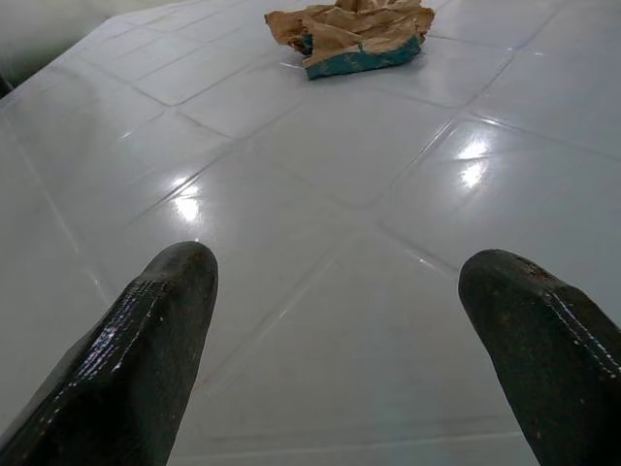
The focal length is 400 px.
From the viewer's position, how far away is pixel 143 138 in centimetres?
29.6

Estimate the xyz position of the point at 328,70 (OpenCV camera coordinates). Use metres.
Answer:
(0.012, -0.133, 0.321)

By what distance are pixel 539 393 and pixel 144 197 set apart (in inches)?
8.67

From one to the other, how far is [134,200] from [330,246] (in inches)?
5.09

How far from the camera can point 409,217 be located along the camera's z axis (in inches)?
7.04

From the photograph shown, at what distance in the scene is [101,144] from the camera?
0.991ft

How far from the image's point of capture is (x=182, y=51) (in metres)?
0.459

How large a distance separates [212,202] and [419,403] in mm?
149

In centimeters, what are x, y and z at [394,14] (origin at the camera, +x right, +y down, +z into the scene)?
(7.1, -19.4, 34.7)

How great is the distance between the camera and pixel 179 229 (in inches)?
7.98

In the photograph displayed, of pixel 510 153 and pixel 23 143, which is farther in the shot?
pixel 23 143

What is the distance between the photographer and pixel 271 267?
171mm

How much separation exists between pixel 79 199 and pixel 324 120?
0.538 feet

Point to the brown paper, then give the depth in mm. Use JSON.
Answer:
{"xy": [352, 35], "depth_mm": 344}

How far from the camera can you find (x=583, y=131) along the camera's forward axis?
0.677 ft

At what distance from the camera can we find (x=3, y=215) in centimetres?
24.8

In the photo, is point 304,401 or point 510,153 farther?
point 510,153

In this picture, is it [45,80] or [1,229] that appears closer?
[1,229]
